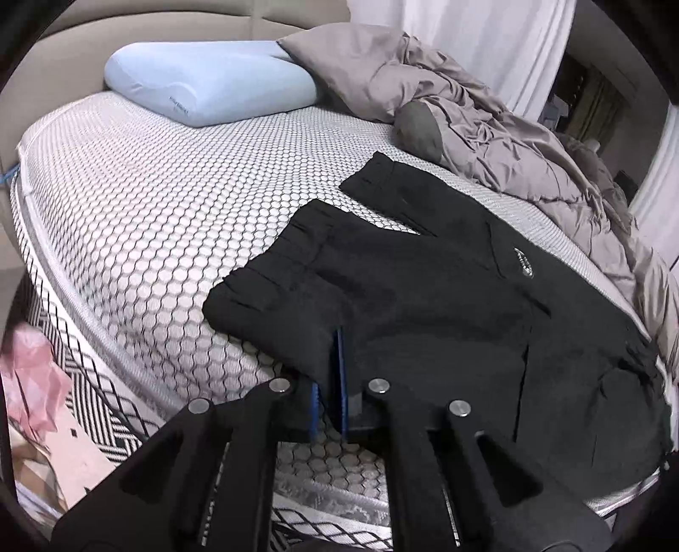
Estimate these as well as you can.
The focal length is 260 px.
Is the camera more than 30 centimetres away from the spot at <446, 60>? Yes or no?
Yes.
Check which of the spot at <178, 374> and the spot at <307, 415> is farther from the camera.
The spot at <178, 374>.
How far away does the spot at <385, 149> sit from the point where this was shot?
Approximately 53.8 centimetres.
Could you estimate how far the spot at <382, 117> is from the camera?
Approximately 67.0 centimetres.
